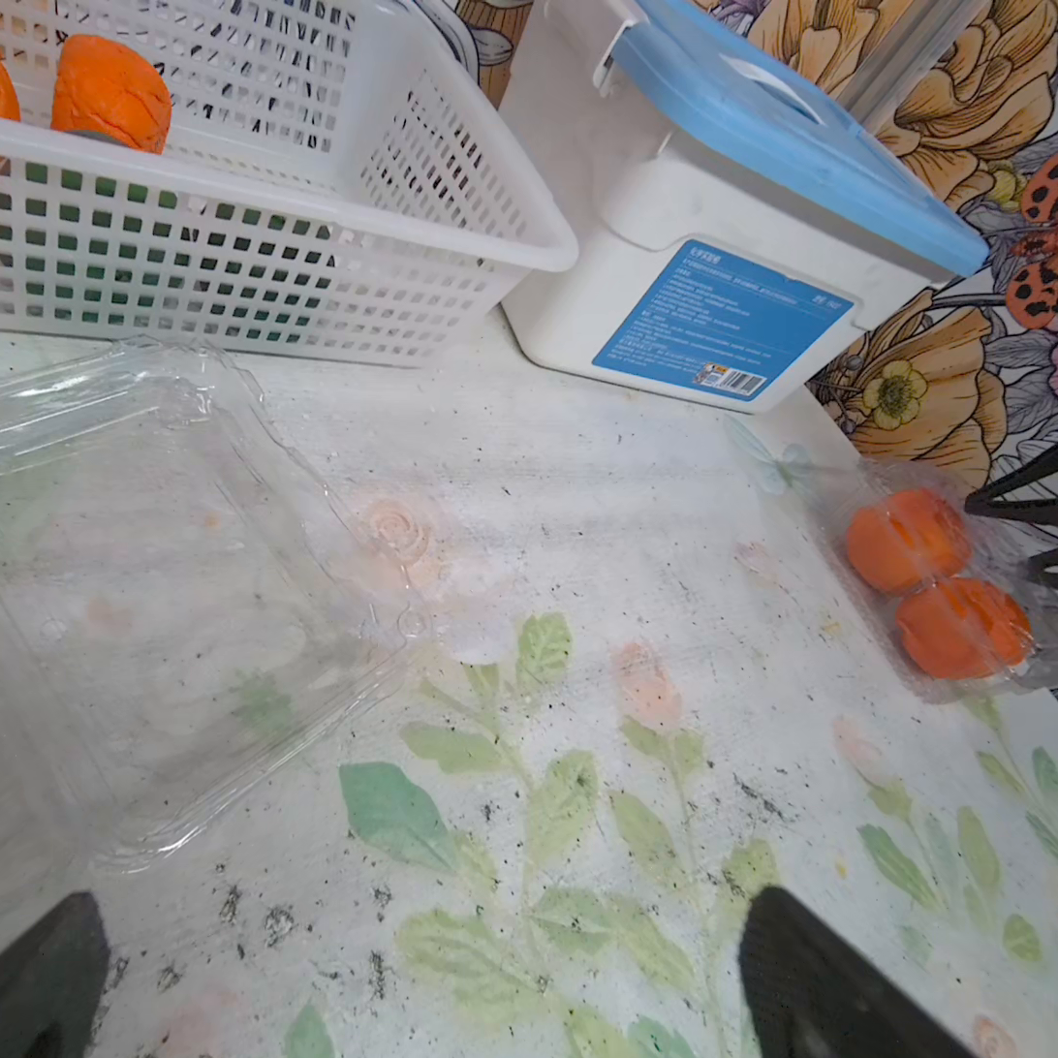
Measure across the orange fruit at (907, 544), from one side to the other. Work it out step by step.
Physical size ~ 6.3 cm
Opposite edges: (890, 496), (921, 583)
Size in the image = sqrt((921 - 890)**2 + (583 - 496)**2) = 92 px
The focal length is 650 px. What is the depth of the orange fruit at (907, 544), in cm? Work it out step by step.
Depth = focal length * physical size / size in the image = 650 * 6.3 / 92 = 44.5 cm
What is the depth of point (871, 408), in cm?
69.7
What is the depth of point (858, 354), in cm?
70.6
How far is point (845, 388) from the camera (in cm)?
71.9
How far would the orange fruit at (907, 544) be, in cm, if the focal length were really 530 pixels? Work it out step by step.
Depth = focal length * physical size / size in the image = 530 * 6.3 / 92 = 36.3 cm
